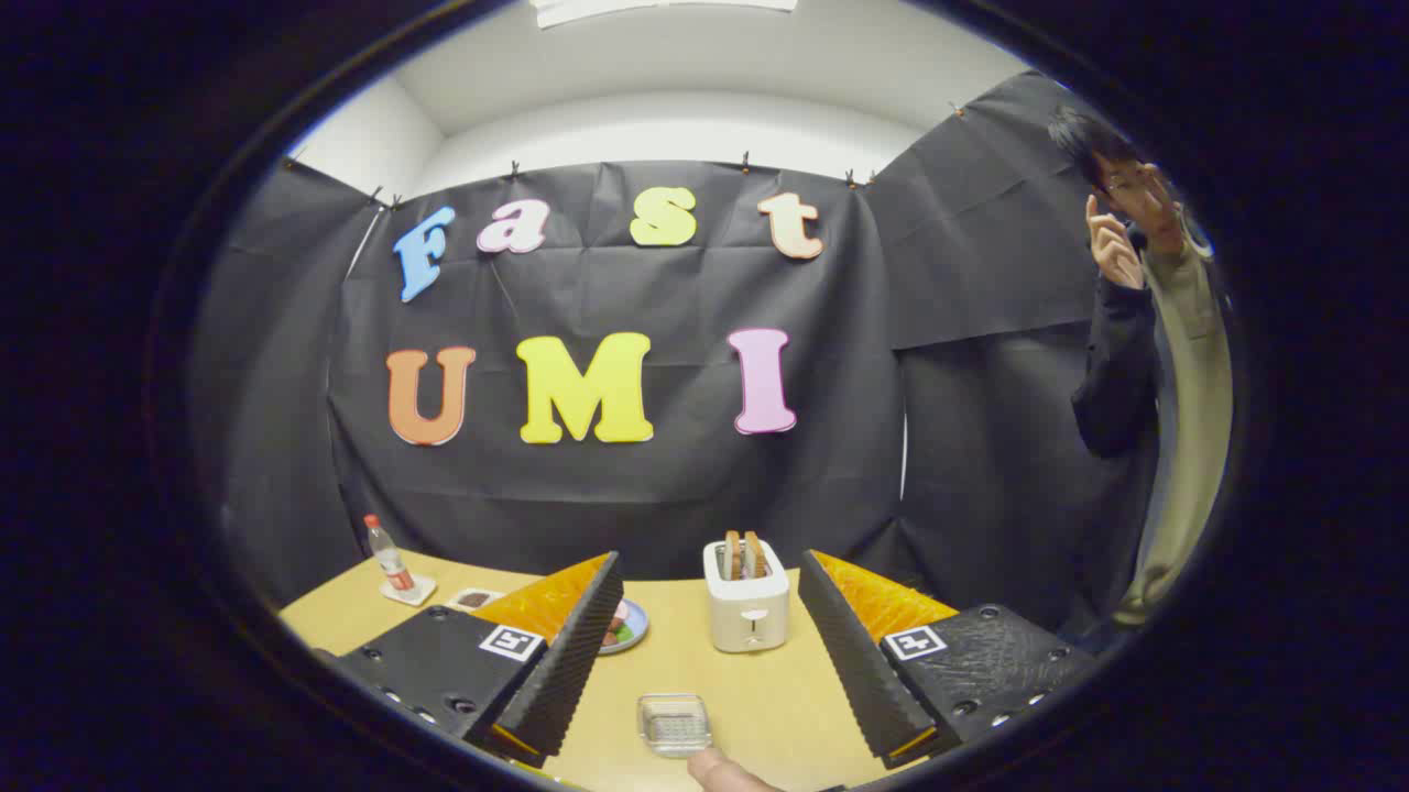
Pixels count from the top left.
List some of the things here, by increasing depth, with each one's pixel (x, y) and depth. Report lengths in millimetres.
1. white toaster: [751, 614], 414 mm
2. bread slice: [755, 559], 501 mm
3. yellow letter M: [612, 380], 871 mm
4. purple letter I: [765, 410], 912 mm
5. black curtain: [685, 256], 921 mm

